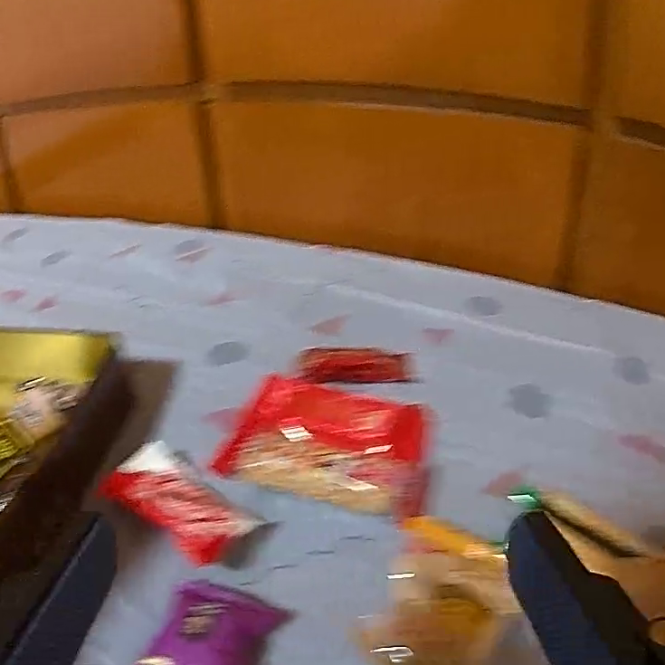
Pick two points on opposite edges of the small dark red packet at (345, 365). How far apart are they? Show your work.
Actual size ≈ 8.0 cm
Endpoints: (296, 365), (411, 365)
Size in pixels = 411 - 296 = 115 px
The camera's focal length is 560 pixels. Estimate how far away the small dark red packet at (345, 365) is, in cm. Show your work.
Distance from the camera = focal length * actual size / size in pixels = 560 * 8.0 / 115 = 39.0 cm
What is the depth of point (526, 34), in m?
0.364
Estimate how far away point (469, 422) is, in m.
0.347
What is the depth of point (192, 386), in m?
0.388
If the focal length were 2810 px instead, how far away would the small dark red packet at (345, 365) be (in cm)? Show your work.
Distance from the camera = focal length * actual size / size in pixels = 2810 * 8.0 / 115 = 195.5 cm
